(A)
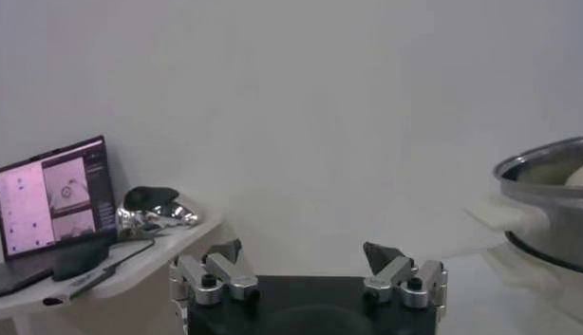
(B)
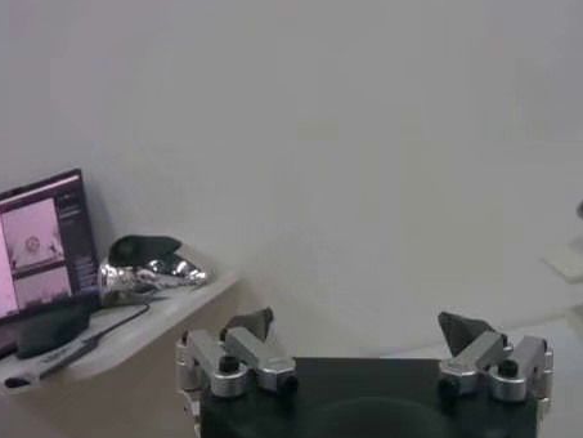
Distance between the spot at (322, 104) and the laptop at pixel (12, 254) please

My estimate is 660 mm.

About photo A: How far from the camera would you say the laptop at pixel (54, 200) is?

Looks like 781 mm.

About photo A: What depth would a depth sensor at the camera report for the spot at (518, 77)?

Estimated at 591 mm.

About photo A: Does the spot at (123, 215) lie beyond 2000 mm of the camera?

no

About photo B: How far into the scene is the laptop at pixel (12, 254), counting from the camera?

It's 872 mm away.

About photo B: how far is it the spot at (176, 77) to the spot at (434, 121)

Roughly 455 mm in a straight line.

